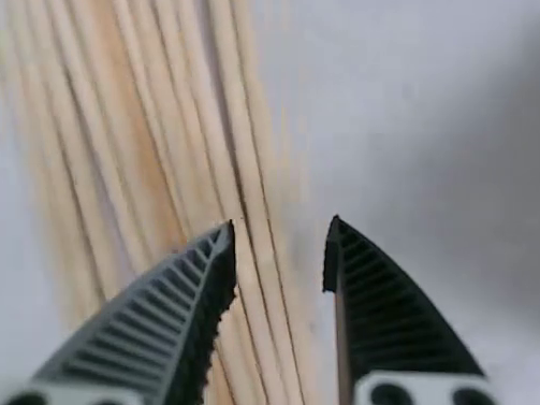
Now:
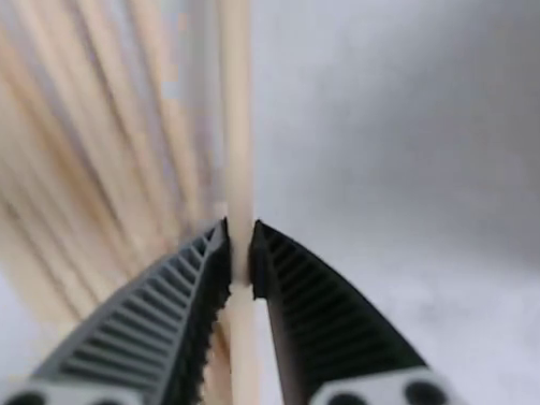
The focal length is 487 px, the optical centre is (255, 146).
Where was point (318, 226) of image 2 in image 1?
hidden
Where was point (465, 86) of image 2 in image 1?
[493, 140]
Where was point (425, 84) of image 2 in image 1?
[456, 135]
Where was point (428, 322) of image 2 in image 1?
hidden
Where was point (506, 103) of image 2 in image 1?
[532, 159]
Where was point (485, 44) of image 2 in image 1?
[513, 101]
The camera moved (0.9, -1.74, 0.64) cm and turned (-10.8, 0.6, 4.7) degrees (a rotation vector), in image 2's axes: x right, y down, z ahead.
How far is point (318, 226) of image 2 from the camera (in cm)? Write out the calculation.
Same point in image 1: hidden, so can't triangulate
Depth ≈ 15.1 cm
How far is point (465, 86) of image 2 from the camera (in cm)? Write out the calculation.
Same point in image 1: (493, 140)
Lens distortion: small
Corrected for the turn = (493, 140) rotated by (10.8, -0.6, -4.7) degrees = (487, 27)
Disparity in y = 27 - 86 = -59 px
Pixels from centre = 27 - 146 = -119 px
Depth = (focal length · move down - pixels from centre · move ahead) / disparity = (487 · (-1.74) - (-119) · 0.64) / (-59) = (-847.38 - (-76.16)) / (-59) = -771.22 / (-59) = 13.1 cm
